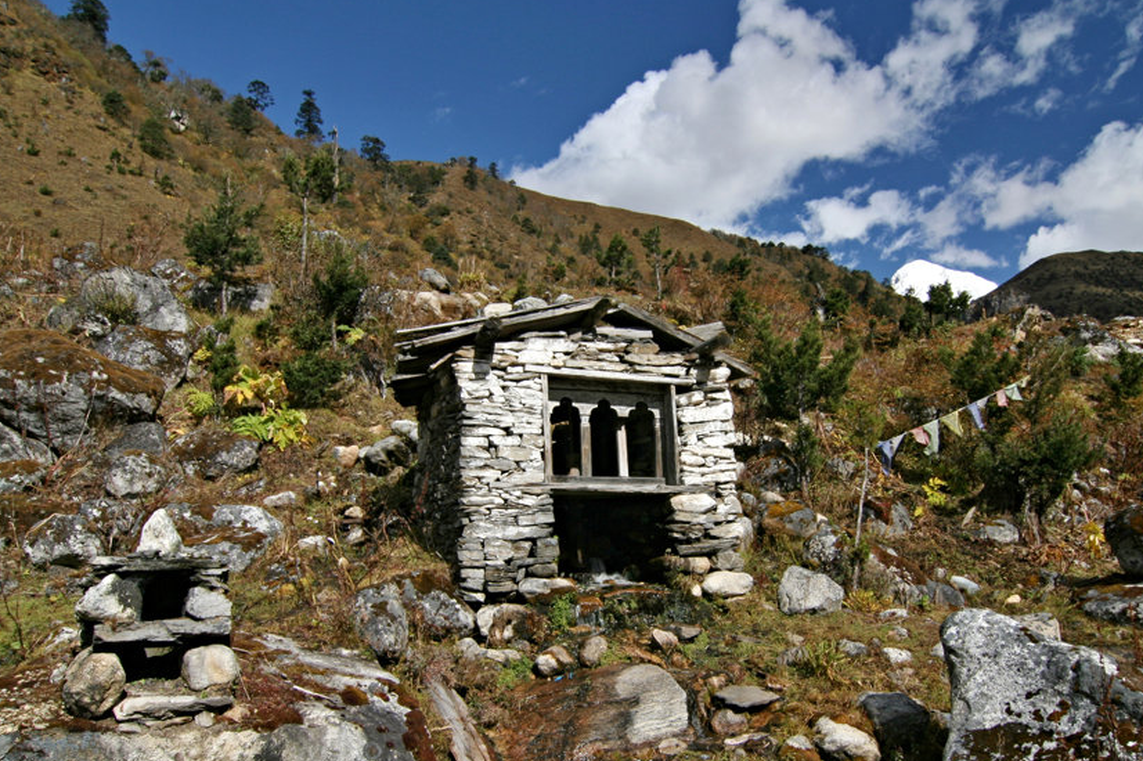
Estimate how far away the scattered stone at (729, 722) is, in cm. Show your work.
Edge pixels: (710, 722), (748, 722)
True size ≈ 33.5 cm
Size in pixels = 748 - 710 = 38 px
Focal length ≈ 670 px
Distance from the camera = focal length · true size / size in pixels = 670 · 33.5 / 38 = 590.7 cm
